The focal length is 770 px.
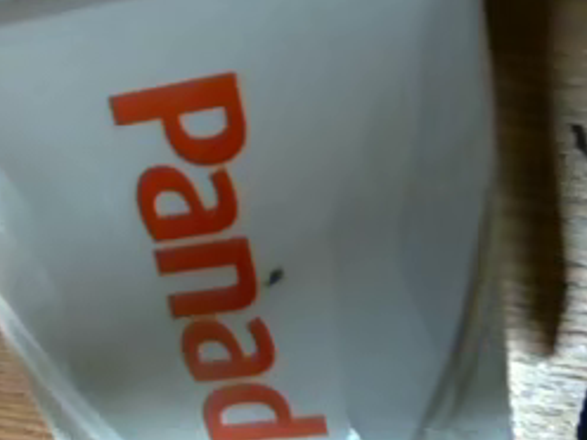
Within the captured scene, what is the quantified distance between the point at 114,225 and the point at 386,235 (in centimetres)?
2.3

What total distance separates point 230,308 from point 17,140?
2.3 centimetres

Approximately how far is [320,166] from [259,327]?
0.053ft

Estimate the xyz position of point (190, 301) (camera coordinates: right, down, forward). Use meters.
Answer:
(-0.009, 0.007, 0.068)

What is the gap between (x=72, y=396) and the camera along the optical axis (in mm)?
75

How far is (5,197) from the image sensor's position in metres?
0.064

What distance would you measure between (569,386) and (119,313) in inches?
2.79

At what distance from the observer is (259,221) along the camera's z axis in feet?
0.210

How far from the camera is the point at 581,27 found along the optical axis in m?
0.086

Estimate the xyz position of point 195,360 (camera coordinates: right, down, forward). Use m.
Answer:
(-0.009, 0.013, 0.071)

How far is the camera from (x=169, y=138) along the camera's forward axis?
6.1 centimetres

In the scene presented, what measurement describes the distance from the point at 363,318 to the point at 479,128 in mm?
19

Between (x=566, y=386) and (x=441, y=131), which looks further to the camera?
(x=566, y=386)

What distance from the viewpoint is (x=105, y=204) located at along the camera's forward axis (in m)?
0.064

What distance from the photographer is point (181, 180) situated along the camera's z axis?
6.2 cm

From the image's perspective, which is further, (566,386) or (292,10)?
(566,386)

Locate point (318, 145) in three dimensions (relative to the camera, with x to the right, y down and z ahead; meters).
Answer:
(0.002, -0.006, 0.062)

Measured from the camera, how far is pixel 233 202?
0.208 ft

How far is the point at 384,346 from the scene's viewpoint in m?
0.071

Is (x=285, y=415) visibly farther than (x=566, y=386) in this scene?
No

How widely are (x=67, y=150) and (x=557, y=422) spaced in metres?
0.085
